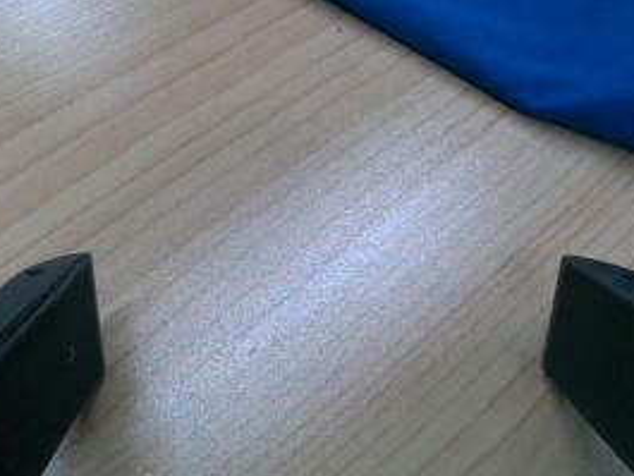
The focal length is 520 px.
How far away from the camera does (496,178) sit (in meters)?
0.124

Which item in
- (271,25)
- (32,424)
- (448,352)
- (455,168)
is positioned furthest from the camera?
(271,25)

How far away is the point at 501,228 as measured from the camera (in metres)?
0.118

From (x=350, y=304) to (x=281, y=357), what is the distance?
0.059 feet

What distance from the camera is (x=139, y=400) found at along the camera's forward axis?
0.094 metres

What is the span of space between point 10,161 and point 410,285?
0.097m

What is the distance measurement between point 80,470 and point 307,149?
0.083 meters

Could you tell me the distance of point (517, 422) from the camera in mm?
97

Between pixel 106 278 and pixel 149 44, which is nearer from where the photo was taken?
pixel 106 278

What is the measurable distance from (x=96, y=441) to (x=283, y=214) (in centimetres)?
5.9

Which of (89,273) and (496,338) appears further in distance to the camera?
(496,338)

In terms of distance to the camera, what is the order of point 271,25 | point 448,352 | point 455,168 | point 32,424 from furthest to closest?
point 271,25, point 455,168, point 448,352, point 32,424

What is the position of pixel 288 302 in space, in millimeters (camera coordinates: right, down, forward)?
(-6, 13, 106)

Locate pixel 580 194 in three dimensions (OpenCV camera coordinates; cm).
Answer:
(6.0, -1.0, 12.4)

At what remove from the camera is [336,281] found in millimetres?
109

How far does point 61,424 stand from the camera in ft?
0.237

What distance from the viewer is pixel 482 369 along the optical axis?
0.102m

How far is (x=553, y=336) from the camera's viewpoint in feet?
0.299

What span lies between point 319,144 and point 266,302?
0.043 meters

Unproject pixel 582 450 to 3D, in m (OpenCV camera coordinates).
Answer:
(0.047, 0.038, 0.095)

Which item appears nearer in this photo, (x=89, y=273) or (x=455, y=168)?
(x=89, y=273)

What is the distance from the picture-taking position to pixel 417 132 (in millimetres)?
130

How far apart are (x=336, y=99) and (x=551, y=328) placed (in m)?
0.075
